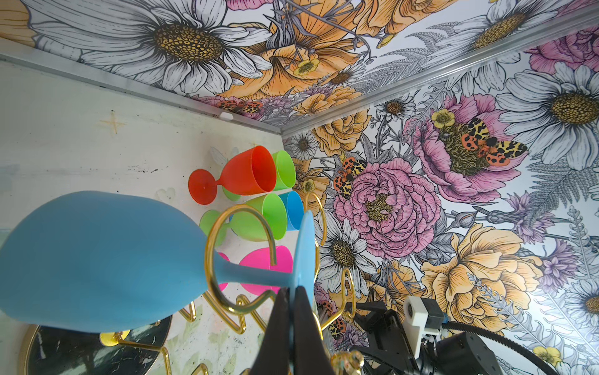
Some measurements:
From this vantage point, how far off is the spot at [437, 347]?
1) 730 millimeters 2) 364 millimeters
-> 2
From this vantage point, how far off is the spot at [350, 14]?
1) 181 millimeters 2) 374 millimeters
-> 2
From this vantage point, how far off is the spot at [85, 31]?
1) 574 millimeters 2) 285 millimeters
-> 2
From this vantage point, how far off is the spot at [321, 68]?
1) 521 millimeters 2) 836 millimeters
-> 1
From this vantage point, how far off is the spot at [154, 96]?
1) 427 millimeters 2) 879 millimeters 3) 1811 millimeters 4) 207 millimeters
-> 1
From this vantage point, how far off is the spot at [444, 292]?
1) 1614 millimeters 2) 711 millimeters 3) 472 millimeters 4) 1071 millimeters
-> 2
